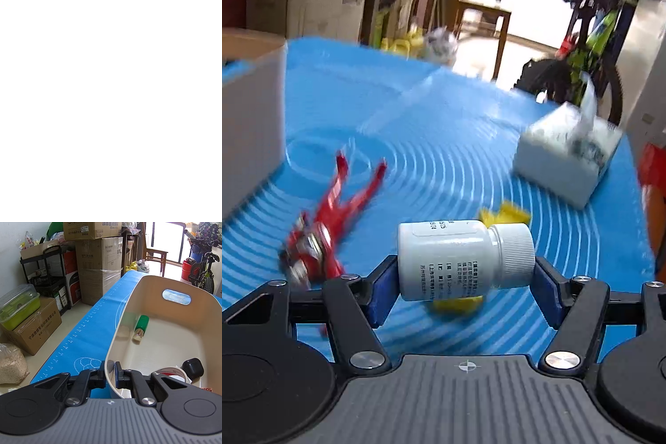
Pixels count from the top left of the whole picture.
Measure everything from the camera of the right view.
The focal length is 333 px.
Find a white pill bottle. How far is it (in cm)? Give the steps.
Position in the image: (463, 259)
Edge pixels: (398, 263), (535, 256)
Size in the image = √((535 - 398)² + (263 - 256)²) = 137 px
Actual size ≈ 5.4 cm
Distance from the camera = focal length · actual size / size in the image = 333 · 5.4 / 137 = 13.1 cm
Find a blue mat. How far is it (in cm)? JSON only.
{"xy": [450, 160], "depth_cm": 34.7}
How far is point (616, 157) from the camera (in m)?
0.438
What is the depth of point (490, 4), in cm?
169.9
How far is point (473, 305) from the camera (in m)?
0.205
